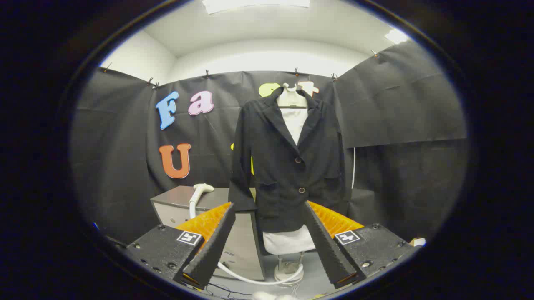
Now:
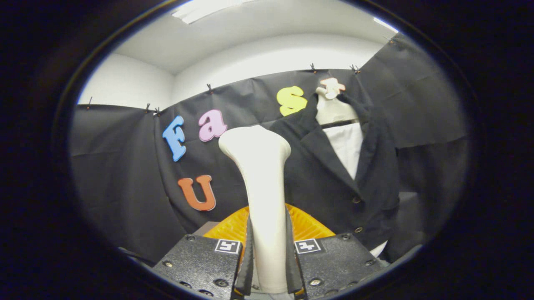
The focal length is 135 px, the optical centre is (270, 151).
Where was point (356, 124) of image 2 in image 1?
[305, 109]
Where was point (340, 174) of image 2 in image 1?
[285, 135]
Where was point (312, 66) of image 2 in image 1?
[296, 70]
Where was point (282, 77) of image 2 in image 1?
[268, 75]
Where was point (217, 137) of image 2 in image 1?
[203, 113]
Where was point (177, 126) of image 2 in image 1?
[171, 100]
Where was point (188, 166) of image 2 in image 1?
[172, 135]
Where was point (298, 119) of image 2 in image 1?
[264, 99]
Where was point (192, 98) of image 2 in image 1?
[190, 79]
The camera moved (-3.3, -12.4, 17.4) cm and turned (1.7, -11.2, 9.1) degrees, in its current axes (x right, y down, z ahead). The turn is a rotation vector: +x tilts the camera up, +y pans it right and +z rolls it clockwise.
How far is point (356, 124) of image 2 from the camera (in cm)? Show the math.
Match in image 1: (305, 109)
Lens distortion: too large to triangulate
Estimated depth ≈ 31.5 cm
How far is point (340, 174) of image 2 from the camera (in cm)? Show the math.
Match in image 1: (285, 135)
Lens distortion: too large to triangulate
Estimated depth ≈ 27.0 cm
